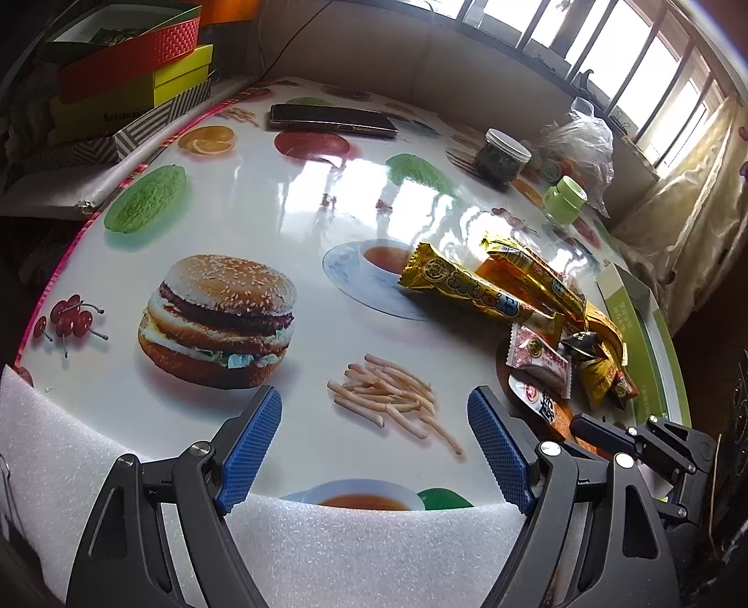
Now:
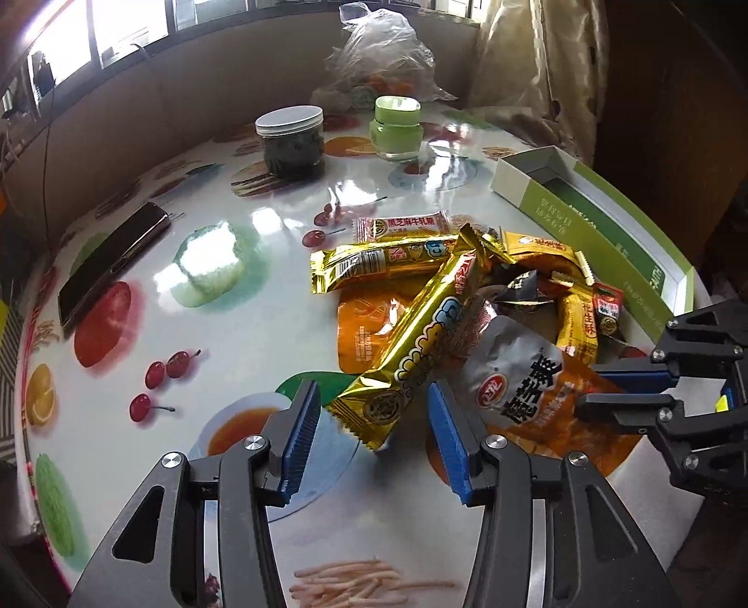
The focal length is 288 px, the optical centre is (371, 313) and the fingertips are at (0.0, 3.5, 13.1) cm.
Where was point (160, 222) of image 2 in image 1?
[390, 131]
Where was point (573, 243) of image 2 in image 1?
[624, 338]
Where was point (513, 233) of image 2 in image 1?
[593, 305]
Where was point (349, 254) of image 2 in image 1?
[513, 246]
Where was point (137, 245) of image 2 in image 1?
[366, 128]
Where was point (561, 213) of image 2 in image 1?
[628, 317]
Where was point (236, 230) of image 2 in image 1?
[442, 176]
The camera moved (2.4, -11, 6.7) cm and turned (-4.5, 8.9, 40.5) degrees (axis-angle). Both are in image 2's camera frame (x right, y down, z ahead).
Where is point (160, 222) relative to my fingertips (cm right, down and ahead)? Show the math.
Match in image 1: (390, 131)
Lens distortion: too large to triangulate
Depth by eye ≈ 21.8 cm
Right of the camera ≈ -20.9 cm
Down from the camera ≈ -9.1 cm
Offset = (right, down, depth) - fingertips = (-20.9, -9.1, 21.8) - (0.0, 3.5, 13.1) = (-20.9, -12.6, 8.7) cm
If I closed now, would that point be between the fingertips? no
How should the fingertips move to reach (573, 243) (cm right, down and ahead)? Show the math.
Match in image 1: (624, 338)
Lens distortion: too large to triangulate
Depth by eye ≈ 20.4 cm
Right of the camera ≈ 17.9 cm
Down from the camera ≈ -6.2 cm
Offset = (right, down, depth) - fingertips = (17.9, -6.2, 20.4) - (0.0, 3.5, 13.1) = (17.9, -9.7, 7.3) cm
If I closed now, would that point be between the fingertips? no
